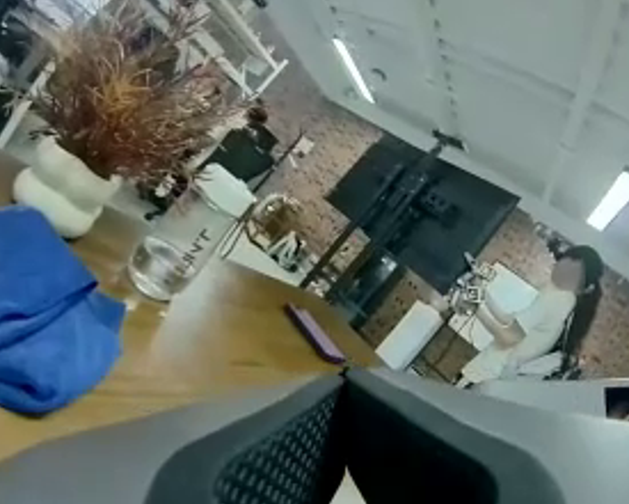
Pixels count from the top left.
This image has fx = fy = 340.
pixel (291, 189) distance to camera: 4.47 meters
pixel (360, 5) observed depth: 2.87 meters
pixel (438, 310) distance to camera: 3.53 meters
camera-to-pixel (600, 111) distance: 1.96 meters
distance from camera to pixel (412, 289): 3.67 meters
estimated depth of pixel (513, 237): 3.47 meters
